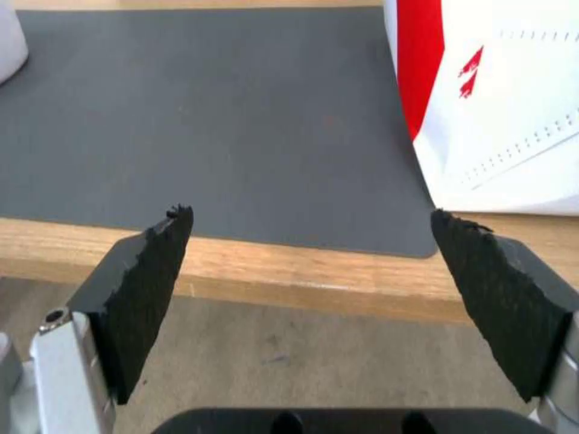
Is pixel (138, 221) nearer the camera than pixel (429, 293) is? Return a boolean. false
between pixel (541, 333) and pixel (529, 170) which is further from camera pixel (529, 170)
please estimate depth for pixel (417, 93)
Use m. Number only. 0.203
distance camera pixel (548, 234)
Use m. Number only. 0.201
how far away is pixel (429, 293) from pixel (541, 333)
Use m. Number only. 0.108
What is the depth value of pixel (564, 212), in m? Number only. 0.200
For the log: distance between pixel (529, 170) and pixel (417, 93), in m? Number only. 0.080
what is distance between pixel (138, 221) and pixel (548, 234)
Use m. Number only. 0.297
